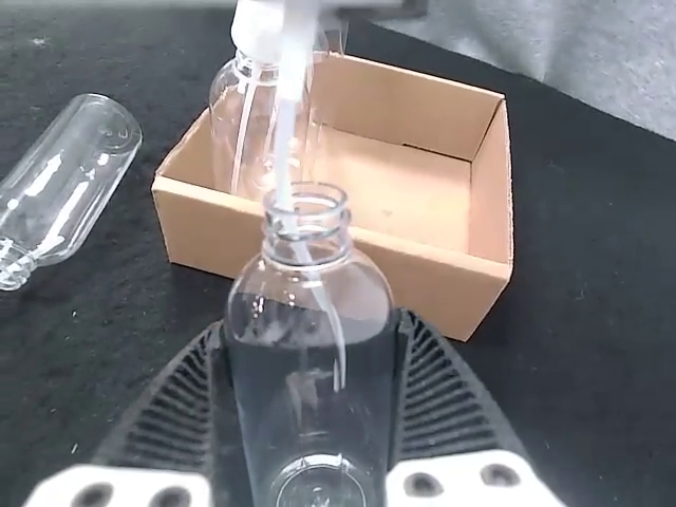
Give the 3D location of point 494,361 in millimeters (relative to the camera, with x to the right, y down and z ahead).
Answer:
(76, 53, 224)

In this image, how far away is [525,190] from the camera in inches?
12.12

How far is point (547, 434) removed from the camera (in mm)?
204

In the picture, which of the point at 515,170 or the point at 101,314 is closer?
the point at 101,314

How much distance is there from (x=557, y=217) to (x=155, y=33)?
12.77 inches

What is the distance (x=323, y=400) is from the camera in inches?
4.56

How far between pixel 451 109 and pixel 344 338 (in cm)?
22.6

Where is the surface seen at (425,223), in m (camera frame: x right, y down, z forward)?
(0.053, -0.014, 0.274)

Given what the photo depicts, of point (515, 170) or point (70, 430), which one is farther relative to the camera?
point (515, 170)

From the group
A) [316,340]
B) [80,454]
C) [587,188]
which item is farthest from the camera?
[587,188]

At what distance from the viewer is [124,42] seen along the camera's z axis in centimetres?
36.3

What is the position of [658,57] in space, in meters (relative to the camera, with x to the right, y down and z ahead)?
(0.251, -0.147, 0.368)

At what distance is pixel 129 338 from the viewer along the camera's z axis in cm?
21.0

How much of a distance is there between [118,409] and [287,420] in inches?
4.18

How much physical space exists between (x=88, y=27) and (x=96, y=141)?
0.187 metres

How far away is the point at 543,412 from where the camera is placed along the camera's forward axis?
0.211 metres

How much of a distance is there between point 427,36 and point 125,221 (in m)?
0.321

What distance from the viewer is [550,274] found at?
26.3 cm

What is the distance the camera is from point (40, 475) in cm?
17.2

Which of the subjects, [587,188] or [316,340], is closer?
[316,340]

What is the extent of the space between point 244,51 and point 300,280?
0.340ft

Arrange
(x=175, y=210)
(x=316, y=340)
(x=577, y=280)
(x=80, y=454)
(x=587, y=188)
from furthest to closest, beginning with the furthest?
(x=587, y=188) → (x=577, y=280) → (x=175, y=210) → (x=80, y=454) → (x=316, y=340)

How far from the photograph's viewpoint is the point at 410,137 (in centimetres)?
31.7
